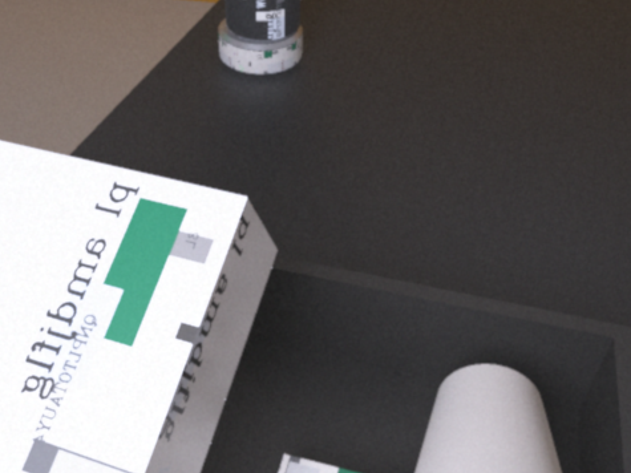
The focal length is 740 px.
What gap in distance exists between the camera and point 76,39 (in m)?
2.42

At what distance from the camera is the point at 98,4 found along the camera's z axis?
2.60 m

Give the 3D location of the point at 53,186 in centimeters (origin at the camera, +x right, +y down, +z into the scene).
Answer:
(-11.0, -2.1, 31.0)

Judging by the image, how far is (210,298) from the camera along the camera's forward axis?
0.28 meters

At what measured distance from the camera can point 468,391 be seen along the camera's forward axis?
0.38 m

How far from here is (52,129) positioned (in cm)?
205.9

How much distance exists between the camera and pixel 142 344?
0.28m

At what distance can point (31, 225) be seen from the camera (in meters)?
0.30

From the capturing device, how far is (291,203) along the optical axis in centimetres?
59.6

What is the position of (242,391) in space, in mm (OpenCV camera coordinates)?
(-46, 96, 464)

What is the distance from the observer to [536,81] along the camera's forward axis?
744 mm

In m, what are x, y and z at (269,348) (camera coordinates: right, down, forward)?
(-0.031, 0.073, 0.488)
